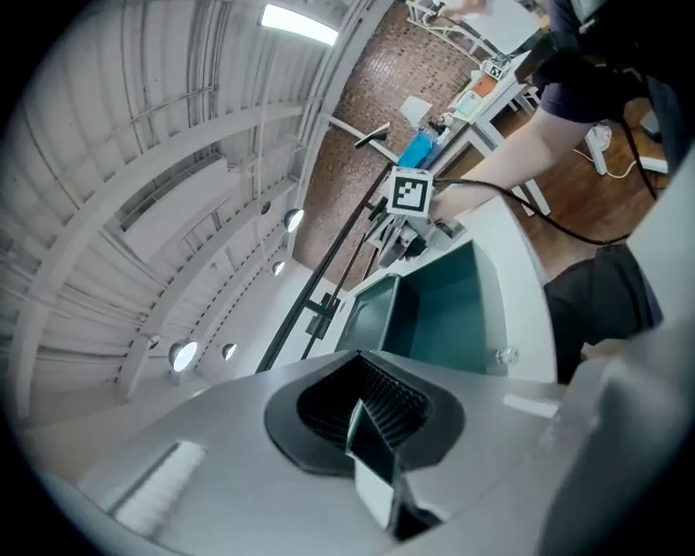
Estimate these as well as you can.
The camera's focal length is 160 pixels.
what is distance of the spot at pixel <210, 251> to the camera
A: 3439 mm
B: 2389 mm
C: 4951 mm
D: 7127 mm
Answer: B
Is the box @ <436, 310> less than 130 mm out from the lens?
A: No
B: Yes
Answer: A
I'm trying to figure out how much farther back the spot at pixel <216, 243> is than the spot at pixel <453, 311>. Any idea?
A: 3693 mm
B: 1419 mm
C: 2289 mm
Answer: C
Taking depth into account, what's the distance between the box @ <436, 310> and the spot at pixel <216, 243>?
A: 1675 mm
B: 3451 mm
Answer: B
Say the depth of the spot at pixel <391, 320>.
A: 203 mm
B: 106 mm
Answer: A
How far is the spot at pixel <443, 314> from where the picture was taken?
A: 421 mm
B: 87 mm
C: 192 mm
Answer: C
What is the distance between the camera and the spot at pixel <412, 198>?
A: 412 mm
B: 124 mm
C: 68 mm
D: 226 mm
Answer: D
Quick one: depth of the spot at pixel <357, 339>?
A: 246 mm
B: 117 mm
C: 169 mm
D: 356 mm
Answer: A
